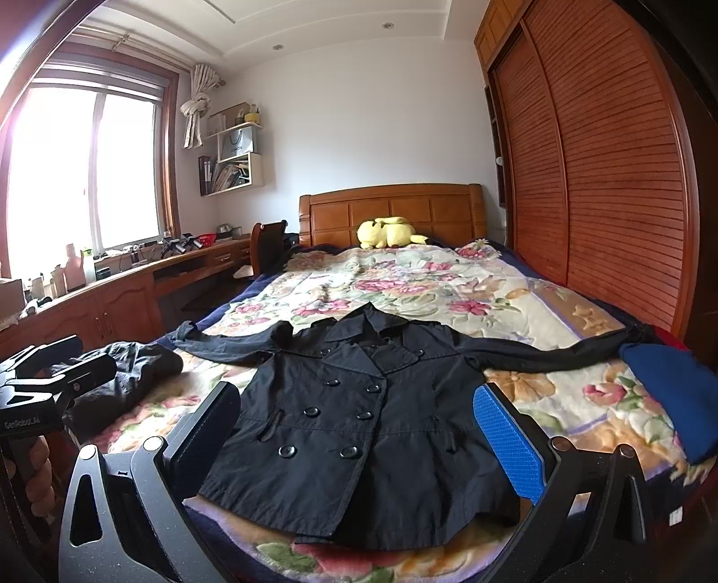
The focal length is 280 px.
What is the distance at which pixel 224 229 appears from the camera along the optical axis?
2279 mm

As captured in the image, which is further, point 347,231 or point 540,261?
point 347,231

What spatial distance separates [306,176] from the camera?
6.956 feet

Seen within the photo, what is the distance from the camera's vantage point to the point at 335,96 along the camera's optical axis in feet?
6.09

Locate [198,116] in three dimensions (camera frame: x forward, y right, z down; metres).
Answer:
(1.614, -1.265, -1.491)

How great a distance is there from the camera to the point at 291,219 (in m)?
2.26

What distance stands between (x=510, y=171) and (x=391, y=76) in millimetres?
1334

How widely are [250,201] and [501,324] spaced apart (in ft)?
7.55

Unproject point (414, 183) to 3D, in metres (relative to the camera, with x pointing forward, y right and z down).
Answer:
(1.983, 0.456, -0.913)

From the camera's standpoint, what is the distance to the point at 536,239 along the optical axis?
3.382 ft

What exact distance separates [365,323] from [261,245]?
1128 mm

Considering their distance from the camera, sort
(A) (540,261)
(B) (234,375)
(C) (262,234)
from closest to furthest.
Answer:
1. (B) (234,375)
2. (A) (540,261)
3. (C) (262,234)

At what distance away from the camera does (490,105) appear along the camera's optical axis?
155.0cm

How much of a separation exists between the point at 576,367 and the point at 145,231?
90.76 inches

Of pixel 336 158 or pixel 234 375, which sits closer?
pixel 234 375

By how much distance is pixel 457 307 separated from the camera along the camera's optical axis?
727mm

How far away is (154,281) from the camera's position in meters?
1.22
